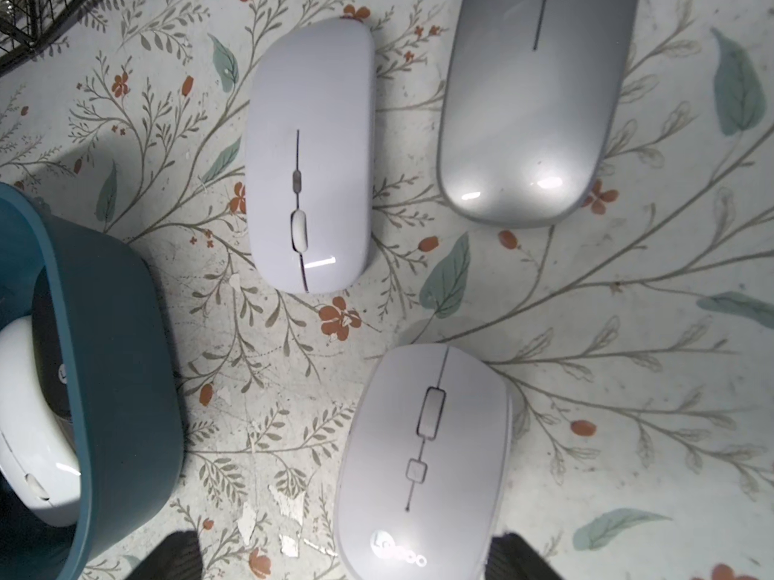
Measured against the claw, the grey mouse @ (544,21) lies right.
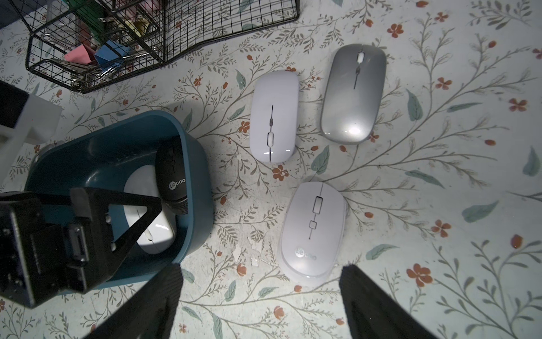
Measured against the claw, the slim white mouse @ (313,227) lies right.
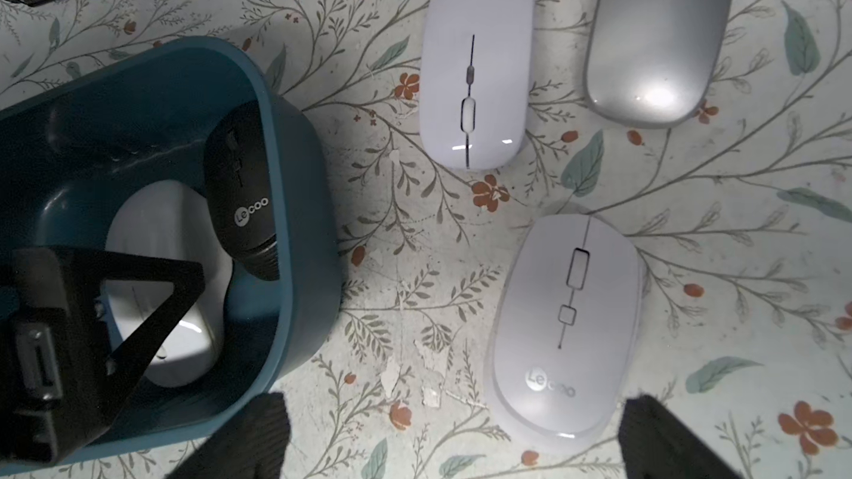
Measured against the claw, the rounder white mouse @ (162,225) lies left.
